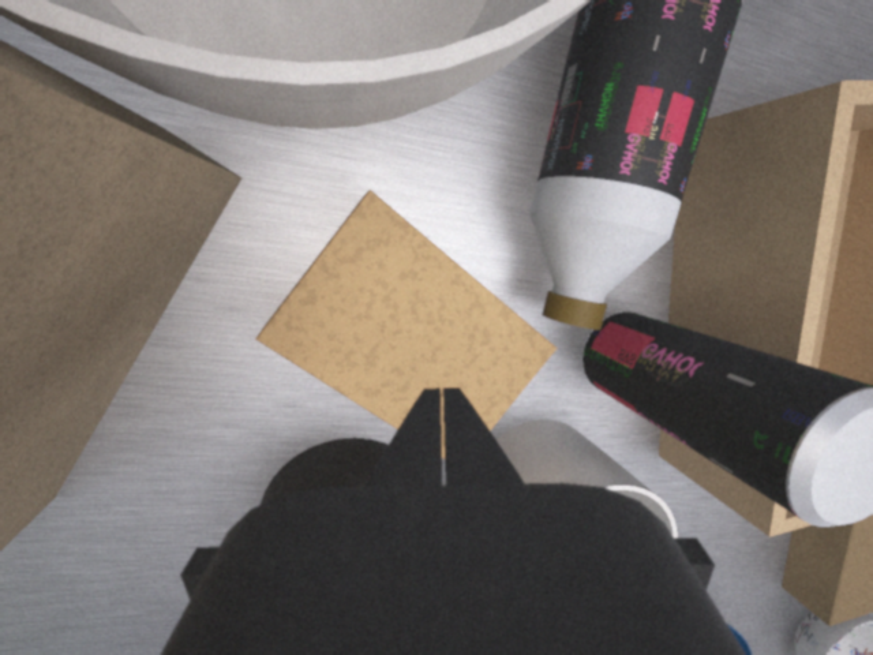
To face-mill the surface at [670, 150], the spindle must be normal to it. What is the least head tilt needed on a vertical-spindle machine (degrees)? 5°
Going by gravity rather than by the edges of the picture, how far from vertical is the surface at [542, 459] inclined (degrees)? 1°
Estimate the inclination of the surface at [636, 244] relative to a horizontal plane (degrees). 34°
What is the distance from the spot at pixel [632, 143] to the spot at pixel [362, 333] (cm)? 13.9 cm
